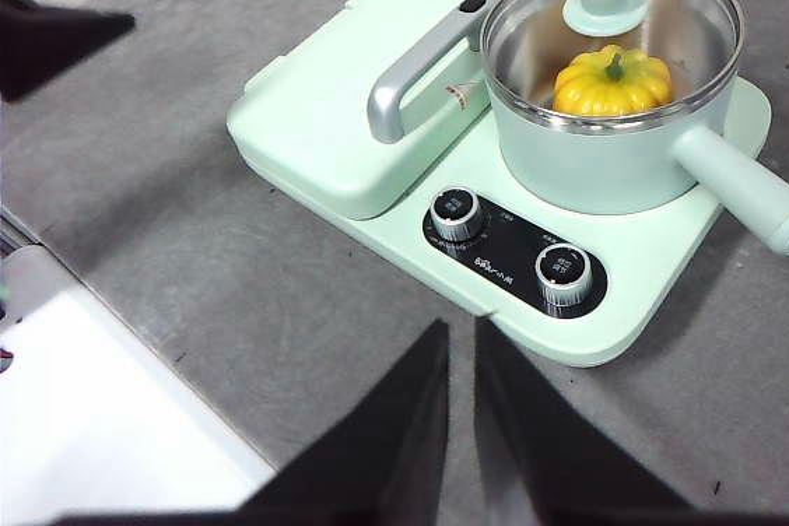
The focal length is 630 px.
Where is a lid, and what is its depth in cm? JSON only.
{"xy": [577, 7], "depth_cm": 38.3}
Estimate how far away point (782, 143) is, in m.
0.489
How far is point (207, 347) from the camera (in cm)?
46.9
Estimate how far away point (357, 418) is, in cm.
8.4
